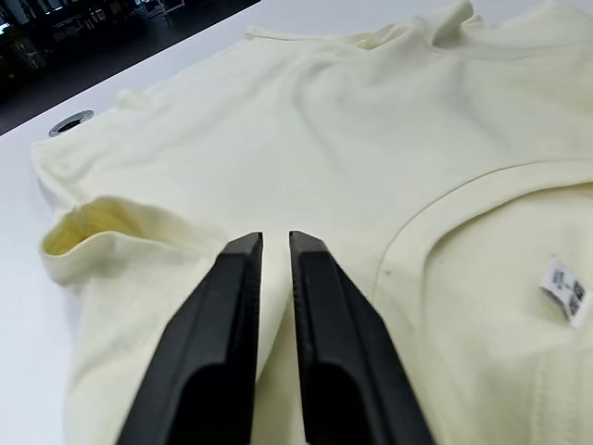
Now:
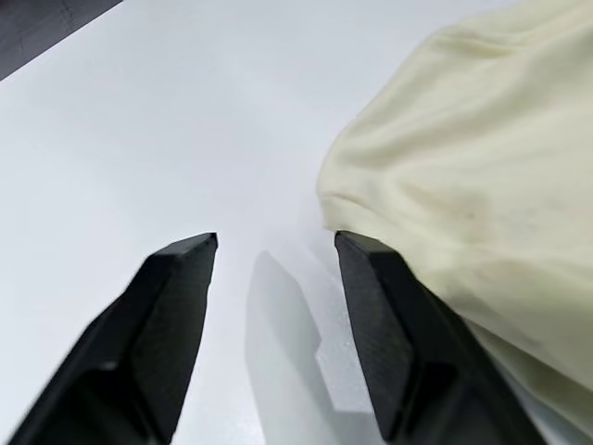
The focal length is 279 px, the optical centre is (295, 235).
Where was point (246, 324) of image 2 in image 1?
out of view
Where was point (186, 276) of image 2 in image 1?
on the gripper
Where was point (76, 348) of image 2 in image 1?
on the gripper
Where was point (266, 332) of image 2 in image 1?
out of view
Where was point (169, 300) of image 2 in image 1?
on the gripper
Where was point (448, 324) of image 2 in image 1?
on the gripper
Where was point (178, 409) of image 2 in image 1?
on the gripper
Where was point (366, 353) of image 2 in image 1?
on the gripper
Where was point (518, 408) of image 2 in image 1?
on the gripper
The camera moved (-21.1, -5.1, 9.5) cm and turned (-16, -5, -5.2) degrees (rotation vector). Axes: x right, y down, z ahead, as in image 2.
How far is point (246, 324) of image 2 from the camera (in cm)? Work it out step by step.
In image 1: out of view, so can't triangulate
Depth ≈ 12.3 cm
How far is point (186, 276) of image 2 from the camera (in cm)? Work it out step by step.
In image 1: it moves with the camera, so can't triangulate
Depth ≈ 7.5 cm
